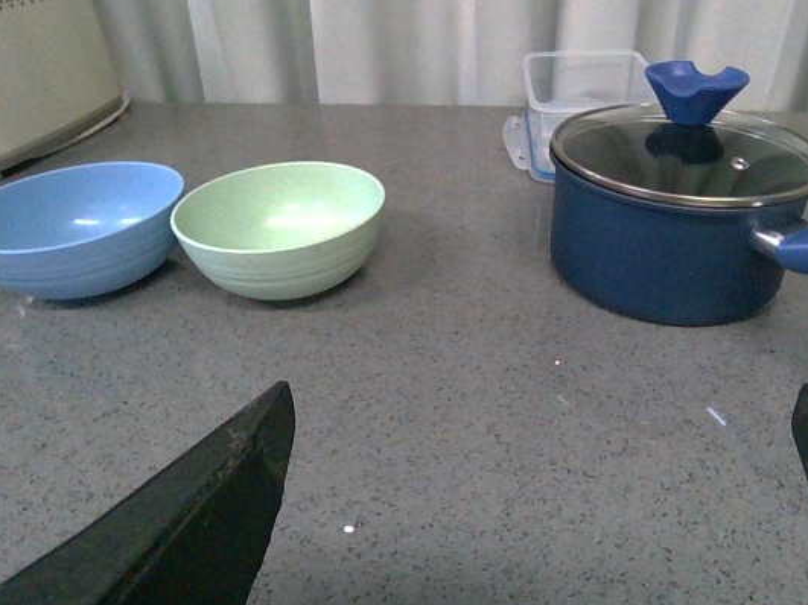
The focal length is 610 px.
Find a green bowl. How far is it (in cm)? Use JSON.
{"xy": [285, 231], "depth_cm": 44.7}
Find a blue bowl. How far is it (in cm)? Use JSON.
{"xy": [54, 228], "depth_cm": 42.7}
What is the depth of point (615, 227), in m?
0.350
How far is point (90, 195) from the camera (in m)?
0.446
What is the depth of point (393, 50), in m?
0.757
